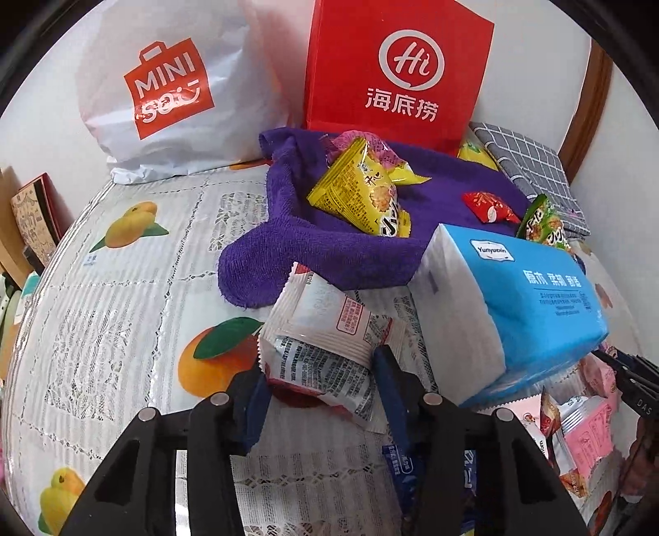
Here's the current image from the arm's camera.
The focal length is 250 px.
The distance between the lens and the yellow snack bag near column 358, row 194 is 16.9 centimeters.
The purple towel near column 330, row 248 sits 13.3 centimeters from the camera.
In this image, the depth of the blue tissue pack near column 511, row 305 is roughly 9.0 centimeters.
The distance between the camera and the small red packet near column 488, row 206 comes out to 23.3 centimeters.
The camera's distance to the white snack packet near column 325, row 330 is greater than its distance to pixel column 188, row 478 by 6.0 centimeters.
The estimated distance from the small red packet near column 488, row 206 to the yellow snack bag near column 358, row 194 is 17.6 centimeters.
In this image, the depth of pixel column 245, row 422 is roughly 6.9 centimeters.
